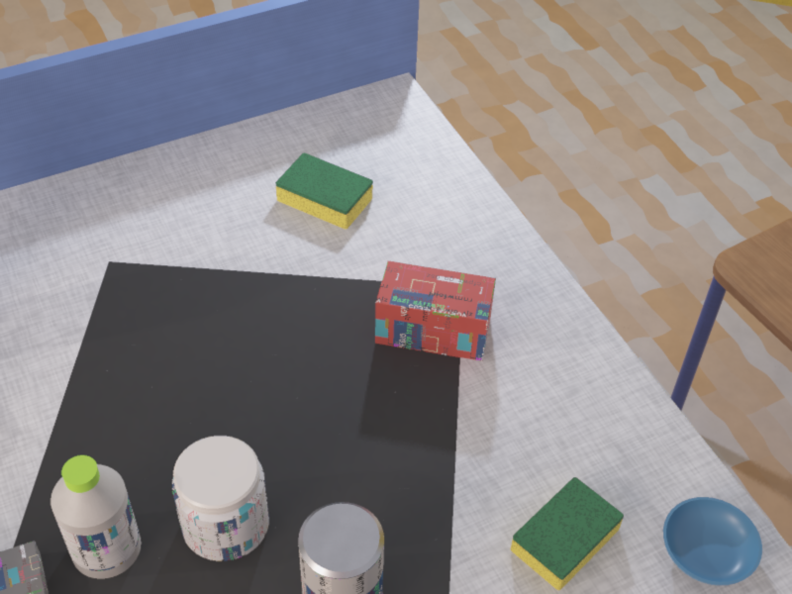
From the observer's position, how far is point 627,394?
1.21 metres

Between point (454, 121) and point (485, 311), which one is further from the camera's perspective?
point (454, 121)

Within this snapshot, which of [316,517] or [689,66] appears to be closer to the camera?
[316,517]

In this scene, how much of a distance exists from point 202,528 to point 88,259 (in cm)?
43.7

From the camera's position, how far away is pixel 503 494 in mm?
1121

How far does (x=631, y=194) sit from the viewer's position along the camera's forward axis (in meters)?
2.62

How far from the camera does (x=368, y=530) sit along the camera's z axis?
3.172 feet

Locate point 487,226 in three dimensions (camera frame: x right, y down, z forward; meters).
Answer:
(0.112, -0.087, 1.372)

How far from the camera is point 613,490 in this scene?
112.7 centimetres

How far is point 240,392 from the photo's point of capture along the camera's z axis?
1196 millimetres

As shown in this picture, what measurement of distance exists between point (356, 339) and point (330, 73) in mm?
434

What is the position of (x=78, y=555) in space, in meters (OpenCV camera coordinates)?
(-0.290, 0.237, 1.023)

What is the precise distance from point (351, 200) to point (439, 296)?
0.21m

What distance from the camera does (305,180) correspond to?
1.37 meters

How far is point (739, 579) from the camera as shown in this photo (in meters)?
1.04

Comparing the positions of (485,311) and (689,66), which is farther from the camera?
(689,66)

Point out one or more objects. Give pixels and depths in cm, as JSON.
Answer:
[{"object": "bowl", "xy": [712, 541], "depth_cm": 108.8}]

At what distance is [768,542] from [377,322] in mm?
456
